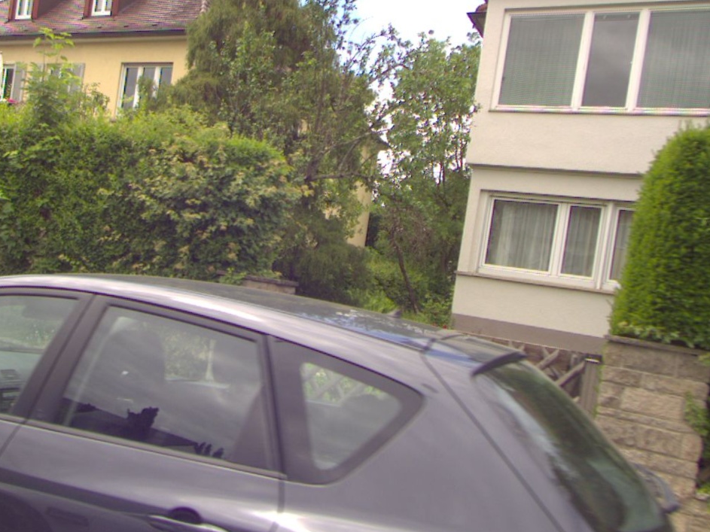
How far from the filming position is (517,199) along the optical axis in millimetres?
13540

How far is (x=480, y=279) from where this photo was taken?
13.6 metres

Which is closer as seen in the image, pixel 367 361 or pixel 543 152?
pixel 367 361

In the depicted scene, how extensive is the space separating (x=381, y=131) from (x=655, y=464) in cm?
701

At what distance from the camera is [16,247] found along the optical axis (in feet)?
23.1

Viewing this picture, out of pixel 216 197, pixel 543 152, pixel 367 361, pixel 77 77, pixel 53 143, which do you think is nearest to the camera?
pixel 367 361

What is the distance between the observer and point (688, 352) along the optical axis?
16.3 ft

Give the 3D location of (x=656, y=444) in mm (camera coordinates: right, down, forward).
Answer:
(1826, 1066, 4965)

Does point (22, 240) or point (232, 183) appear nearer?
point (232, 183)

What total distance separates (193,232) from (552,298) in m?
8.29

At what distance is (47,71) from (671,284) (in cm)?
569

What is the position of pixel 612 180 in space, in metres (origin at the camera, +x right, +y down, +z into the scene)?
(4.05, -1.33, 12.92)

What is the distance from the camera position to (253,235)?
6.38 meters

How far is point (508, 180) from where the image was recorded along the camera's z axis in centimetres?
1351

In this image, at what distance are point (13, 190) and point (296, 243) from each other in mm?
4107

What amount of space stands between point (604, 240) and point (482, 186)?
213 centimetres

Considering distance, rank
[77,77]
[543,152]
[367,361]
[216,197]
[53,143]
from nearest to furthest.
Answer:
[367,361], [216,197], [53,143], [77,77], [543,152]

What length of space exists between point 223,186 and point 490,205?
27.0ft

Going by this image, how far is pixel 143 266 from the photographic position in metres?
6.69

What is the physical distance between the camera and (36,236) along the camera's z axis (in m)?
7.01

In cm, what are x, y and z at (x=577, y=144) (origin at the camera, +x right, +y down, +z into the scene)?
(356, -192, 1305)

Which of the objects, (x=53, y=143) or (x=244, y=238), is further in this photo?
(x=53, y=143)

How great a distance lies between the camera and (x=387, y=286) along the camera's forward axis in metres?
23.6
